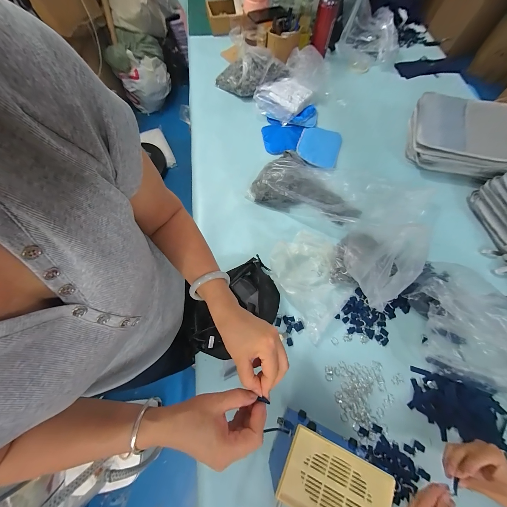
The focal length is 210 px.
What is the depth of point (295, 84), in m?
0.806
